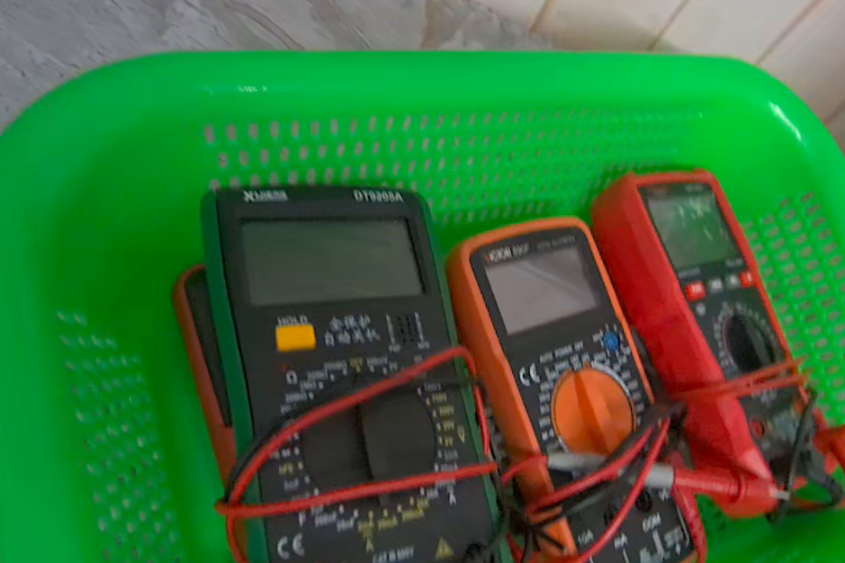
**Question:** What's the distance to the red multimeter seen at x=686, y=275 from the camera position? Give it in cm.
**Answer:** Approx. 30.3 cm

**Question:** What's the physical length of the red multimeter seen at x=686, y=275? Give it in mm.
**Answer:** Approx. 152 mm

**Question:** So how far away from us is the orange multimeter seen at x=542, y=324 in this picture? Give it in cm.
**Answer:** Approx. 27.9 cm

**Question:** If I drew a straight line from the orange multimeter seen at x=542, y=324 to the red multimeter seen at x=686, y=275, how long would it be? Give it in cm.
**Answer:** Approx. 8.0 cm

